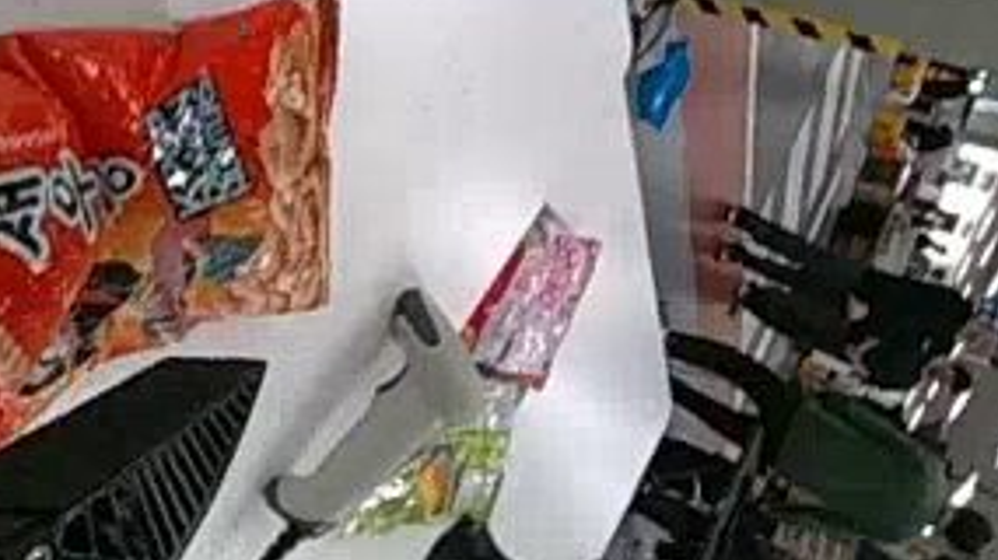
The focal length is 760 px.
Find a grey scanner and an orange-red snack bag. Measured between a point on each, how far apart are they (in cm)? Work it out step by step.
Grey scanner: at (432, 393), depth: about 48.4 cm
Orange-red snack bag: at (201, 99), depth: about 29.1 cm
Gap in the image plane: about 18.1 cm
Depth gap = 48.4 - 29.1 = 19.3 cm
Distance = sqrt(gap in the image plane^2 + depth gap^2) = sqrt(18.1^2 + 19.3^2) = 26.5 cm
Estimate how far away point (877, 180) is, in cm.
1077.3
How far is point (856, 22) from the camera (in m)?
2.486
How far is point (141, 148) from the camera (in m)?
0.279
